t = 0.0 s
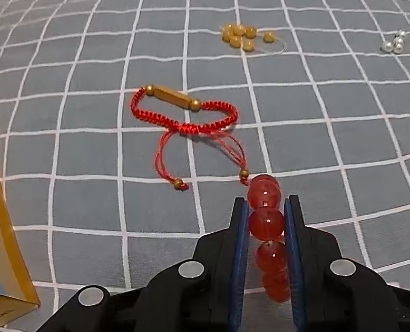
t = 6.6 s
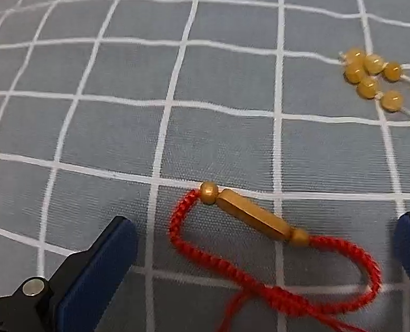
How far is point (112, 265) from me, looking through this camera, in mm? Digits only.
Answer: 100
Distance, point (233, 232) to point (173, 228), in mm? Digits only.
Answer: 22
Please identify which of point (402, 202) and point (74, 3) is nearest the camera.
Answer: point (402, 202)
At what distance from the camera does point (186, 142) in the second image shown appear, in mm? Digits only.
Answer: 134
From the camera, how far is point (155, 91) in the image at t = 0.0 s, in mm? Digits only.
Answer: 230
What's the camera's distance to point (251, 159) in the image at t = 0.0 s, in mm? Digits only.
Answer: 210
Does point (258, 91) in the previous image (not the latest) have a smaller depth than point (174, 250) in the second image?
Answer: no
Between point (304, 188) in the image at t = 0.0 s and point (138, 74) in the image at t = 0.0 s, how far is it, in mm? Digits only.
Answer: 153
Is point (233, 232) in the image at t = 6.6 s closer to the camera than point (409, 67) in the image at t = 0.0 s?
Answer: yes
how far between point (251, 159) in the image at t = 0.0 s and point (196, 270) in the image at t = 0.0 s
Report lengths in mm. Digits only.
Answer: 136
